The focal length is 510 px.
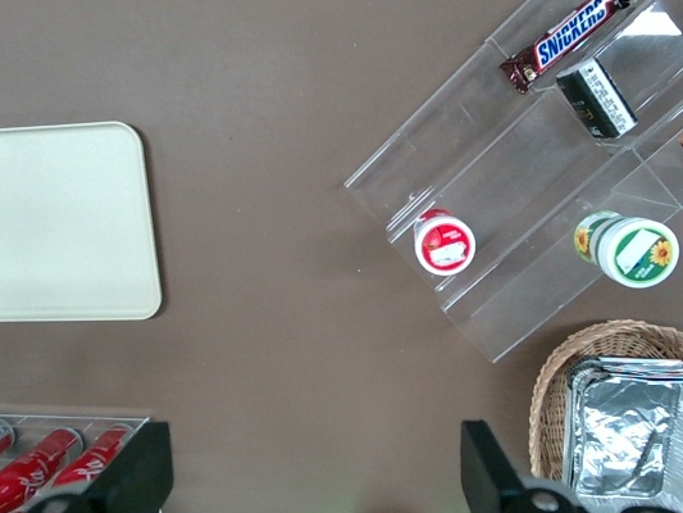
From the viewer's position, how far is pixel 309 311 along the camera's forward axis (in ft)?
2.131

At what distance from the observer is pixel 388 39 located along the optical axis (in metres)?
0.563

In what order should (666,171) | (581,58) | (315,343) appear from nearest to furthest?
(581,58)
(666,171)
(315,343)

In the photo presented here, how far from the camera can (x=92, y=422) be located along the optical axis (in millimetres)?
721

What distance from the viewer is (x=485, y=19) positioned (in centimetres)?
54.8

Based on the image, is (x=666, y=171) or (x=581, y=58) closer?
(x=581, y=58)

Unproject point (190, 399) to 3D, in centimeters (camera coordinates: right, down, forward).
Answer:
(-20.6, 19.5, 70.1)

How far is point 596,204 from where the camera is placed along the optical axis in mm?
571

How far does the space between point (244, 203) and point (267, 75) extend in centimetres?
15.3

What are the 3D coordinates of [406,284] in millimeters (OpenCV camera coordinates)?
(81, 34, 631)

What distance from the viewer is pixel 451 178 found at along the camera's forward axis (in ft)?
1.941

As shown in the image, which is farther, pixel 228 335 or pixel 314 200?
pixel 228 335

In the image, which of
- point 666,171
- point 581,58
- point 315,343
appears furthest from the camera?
point 315,343

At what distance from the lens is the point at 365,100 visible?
58.3 centimetres

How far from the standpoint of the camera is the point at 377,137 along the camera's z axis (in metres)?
0.592

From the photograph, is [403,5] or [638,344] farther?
[638,344]

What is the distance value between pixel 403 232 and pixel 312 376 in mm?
228

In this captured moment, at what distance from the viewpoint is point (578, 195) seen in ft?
1.893

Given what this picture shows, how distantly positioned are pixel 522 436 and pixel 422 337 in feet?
0.635

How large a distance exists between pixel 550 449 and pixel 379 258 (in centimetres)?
31.2

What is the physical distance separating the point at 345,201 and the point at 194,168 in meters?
0.189

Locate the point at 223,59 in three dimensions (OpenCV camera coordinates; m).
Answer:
(-0.136, -0.227, 0.588)

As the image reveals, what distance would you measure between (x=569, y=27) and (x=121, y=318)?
61.8 cm
